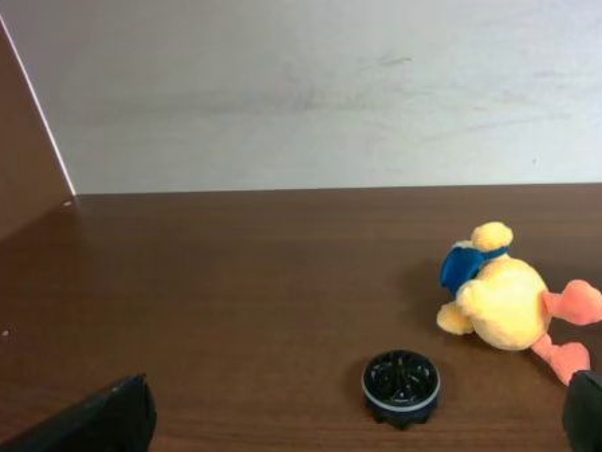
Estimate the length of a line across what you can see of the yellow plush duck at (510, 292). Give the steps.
Real size ≈ 10.9 cm
Endpoints: (444, 263), (580, 324)
Size in pixels = √((580 - 444)² + (324 - 263)²) = 149 px
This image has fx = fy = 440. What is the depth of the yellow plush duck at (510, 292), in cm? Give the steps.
Depth = focal length · real size / size in pixels = 440 · 10.9 / 149 = 32.2 cm
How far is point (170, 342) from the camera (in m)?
0.371
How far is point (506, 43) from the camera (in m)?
0.517
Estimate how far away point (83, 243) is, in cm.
54.2
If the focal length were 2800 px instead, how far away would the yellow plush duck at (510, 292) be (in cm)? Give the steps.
Depth = focal length · real size / size in pixels = 2800 · 10.9 / 149 = 204.8 cm
